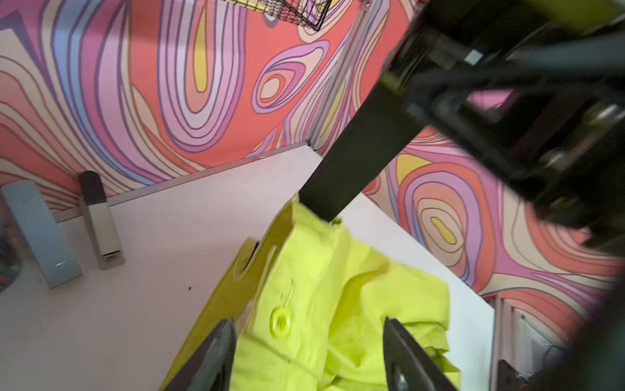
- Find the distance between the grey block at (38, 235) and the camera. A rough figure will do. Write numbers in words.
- Thirty-two centimetres.
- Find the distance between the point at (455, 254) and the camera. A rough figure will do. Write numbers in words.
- Seventy-six centimetres.
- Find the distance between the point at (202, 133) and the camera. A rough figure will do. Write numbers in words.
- Fifty-six centimetres.
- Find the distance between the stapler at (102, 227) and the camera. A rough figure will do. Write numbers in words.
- Thirty-seven centimetres.
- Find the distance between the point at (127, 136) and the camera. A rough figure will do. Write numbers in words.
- Forty-four centimetres.
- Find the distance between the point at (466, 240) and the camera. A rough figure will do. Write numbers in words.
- Seventy-three centimetres.
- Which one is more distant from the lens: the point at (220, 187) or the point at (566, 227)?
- The point at (220, 187).
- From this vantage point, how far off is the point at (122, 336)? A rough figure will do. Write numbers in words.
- Thirty-three centimetres.
